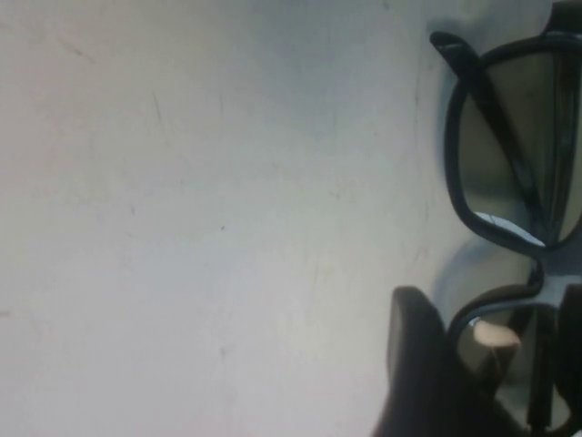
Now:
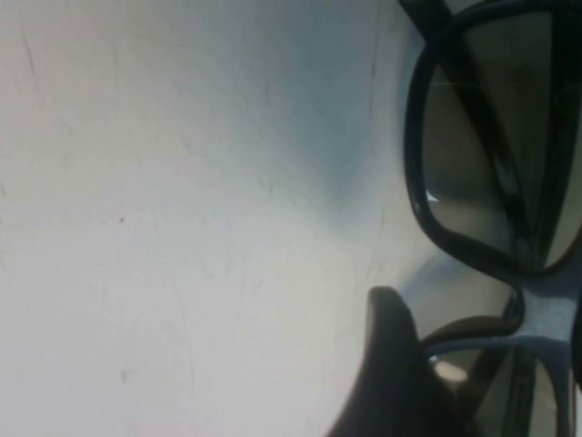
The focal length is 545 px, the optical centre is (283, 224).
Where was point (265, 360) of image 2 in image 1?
[336, 330]
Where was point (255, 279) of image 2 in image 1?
[328, 266]
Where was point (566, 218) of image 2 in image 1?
[572, 204]
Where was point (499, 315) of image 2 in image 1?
[524, 282]
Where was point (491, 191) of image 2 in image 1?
[512, 186]
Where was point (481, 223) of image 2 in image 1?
[505, 211]
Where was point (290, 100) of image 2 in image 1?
[353, 126]
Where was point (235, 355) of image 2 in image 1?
[312, 328]
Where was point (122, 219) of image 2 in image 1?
[225, 225]
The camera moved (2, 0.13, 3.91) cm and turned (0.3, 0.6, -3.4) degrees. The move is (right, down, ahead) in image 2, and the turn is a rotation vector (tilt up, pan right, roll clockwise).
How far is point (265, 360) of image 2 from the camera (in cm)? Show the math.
Same point in image 1: (336, 330)
Lens distortion: small
Corrected for the turn = (336, 330) rotated by (-0.3, -0.6, 3.4) degrees = (324, 336)
Disparity in x = 324 - 265 = 59 px
Pixels from centre = 324 - 283 = 41 px
Depth = (focal length × move right - pixels from centre × move ahead) / disparity = (545 × 2 - 41 × 3.91) / 59 = (1090 - 160.31) / 59 = 929.69 / 59 = 15.8 cm
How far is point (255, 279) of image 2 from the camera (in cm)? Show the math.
Same point in image 1: (328, 266)
Lens distortion: small
Corrected for the turn = (328, 266) rotated by (-0.3, -0.6, 3.4) degrees = (320, 271)
Disparity in x = 320 - 255 = 65 px
Pixels from centre = 320 - 283 = 37 px
Depth = (focal length × move right - pixels from centre × move ahead) / disparity = (545 × 2 - 37 × 3.91) / 65 = (1090 - 144.67) / 65 = 945.33 / 65 = 14.5 cm
